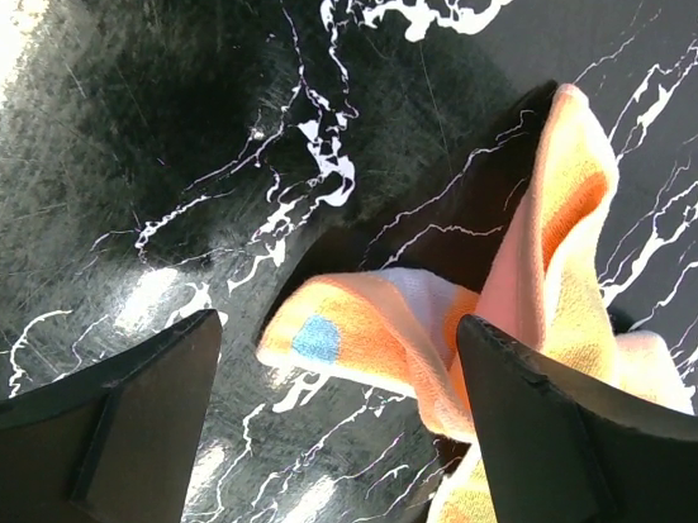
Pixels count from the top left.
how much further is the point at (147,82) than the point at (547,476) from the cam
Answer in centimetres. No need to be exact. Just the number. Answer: 5
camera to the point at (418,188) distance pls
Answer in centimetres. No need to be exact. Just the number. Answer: 17
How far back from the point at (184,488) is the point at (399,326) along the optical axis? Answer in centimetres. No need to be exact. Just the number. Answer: 5
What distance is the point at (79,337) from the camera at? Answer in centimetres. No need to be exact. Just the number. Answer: 16
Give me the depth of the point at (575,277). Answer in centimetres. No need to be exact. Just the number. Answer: 20
